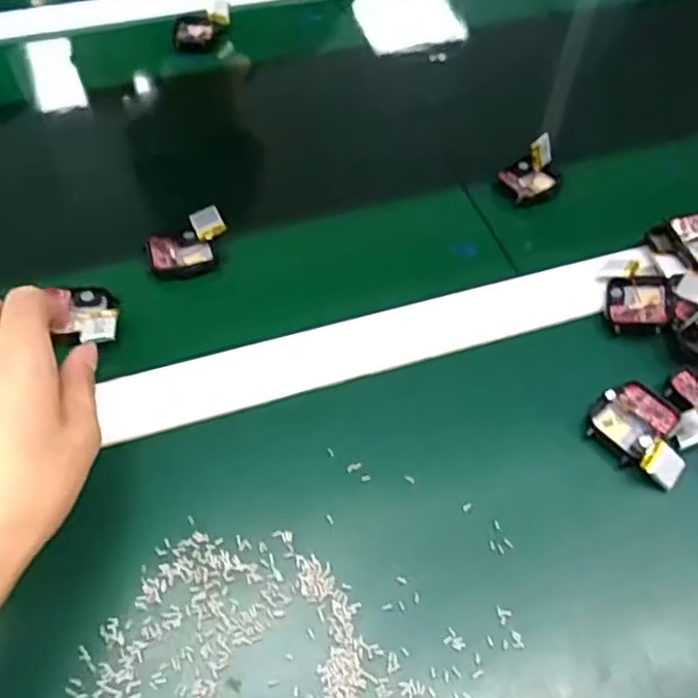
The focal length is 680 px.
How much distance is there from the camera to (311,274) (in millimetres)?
464

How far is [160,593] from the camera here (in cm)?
31.4

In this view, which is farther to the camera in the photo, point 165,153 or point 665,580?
point 165,153

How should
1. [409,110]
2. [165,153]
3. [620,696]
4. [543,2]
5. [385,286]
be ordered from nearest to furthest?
1. [620,696]
2. [385,286]
3. [543,2]
4. [165,153]
5. [409,110]

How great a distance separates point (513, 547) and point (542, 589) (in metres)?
0.02

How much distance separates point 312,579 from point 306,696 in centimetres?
4.9

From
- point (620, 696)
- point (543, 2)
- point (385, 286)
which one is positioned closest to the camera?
point (620, 696)

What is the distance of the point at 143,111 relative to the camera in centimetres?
93.8

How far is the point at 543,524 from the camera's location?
1.117 feet

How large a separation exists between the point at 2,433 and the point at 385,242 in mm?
274

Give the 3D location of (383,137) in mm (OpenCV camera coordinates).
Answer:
(57, -352, 1140)

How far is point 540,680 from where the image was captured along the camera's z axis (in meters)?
0.30

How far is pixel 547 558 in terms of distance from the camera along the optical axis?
0.33 metres

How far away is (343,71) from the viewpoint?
43.44 inches

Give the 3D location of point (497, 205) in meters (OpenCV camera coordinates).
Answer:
(0.106, -0.102, 0.487)

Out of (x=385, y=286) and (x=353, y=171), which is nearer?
(x=385, y=286)

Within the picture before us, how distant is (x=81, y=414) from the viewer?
0.967 feet

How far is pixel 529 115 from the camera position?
947 millimetres

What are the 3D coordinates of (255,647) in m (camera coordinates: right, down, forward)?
(-0.041, 0.132, 0.302)

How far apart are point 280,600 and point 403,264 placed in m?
0.23

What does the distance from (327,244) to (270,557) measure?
220mm

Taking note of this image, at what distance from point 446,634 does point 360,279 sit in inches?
9.33

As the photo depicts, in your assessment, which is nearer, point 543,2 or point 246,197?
point 543,2
